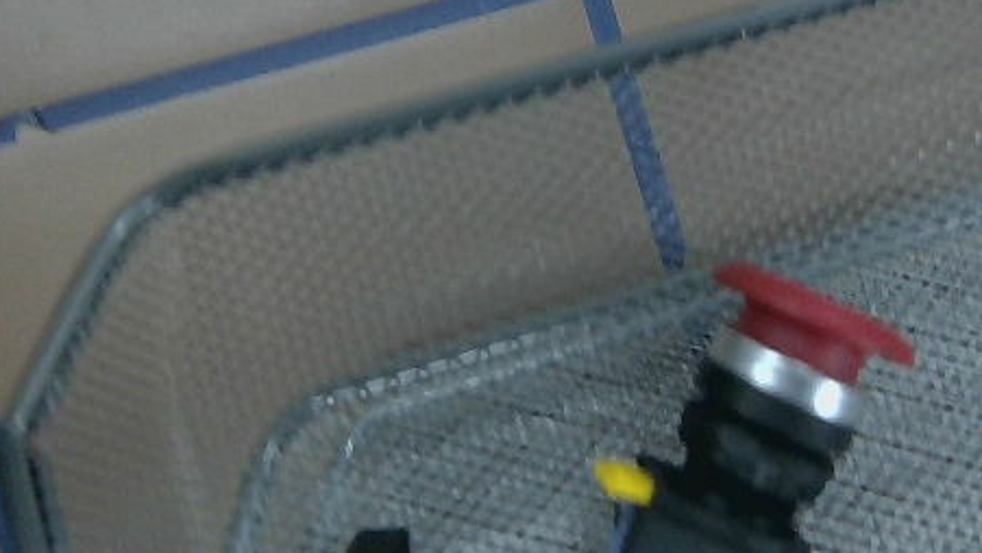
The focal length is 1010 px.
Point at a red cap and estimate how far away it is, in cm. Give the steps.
Location: (791, 318)
Opposite edges: (795, 359), (823, 297)
Size in pixels = sqrt((823 - 795)**2 + (359 - 297)**2) = 68 px
Physical size ~ 1.9 cm
Distance = focal length * physical size / size in pixels = 1010 * 1.9 / 68 = 28.2 cm
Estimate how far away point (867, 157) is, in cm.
36.8
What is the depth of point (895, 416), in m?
0.34
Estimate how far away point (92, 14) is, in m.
0.35
